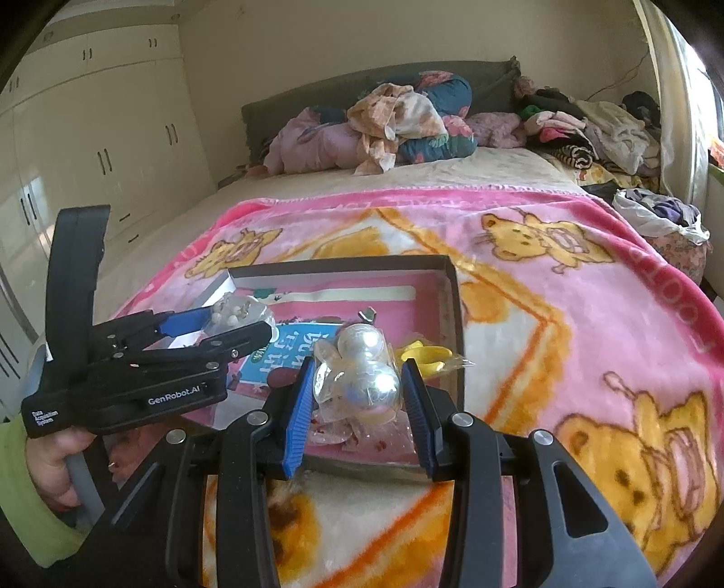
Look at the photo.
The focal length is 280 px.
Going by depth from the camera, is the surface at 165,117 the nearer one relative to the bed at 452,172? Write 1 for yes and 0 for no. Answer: 0
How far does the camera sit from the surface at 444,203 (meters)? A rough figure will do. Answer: 0.53
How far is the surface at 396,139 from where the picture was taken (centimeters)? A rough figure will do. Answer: 97
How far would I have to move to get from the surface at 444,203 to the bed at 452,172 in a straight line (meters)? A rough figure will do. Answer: 0.37
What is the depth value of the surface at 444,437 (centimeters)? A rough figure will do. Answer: 7
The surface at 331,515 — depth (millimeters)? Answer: 133
